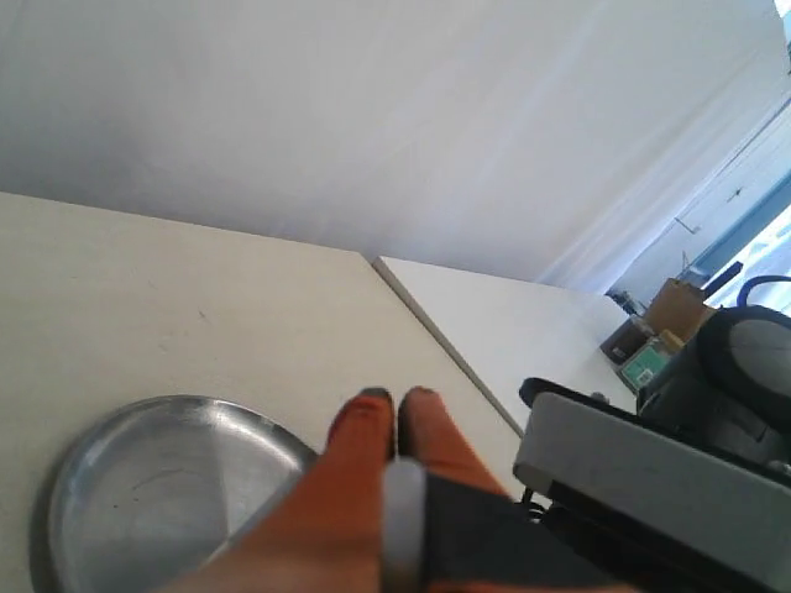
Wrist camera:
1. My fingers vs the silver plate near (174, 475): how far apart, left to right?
17.1 centimetres left, approximately.
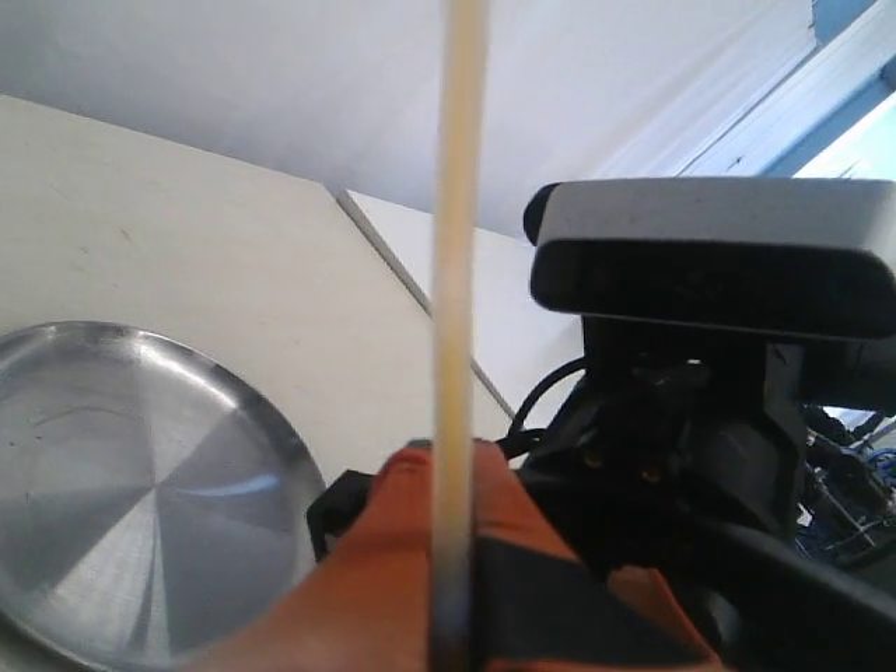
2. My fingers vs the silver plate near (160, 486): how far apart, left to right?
18.3 centimetres left, approximately.
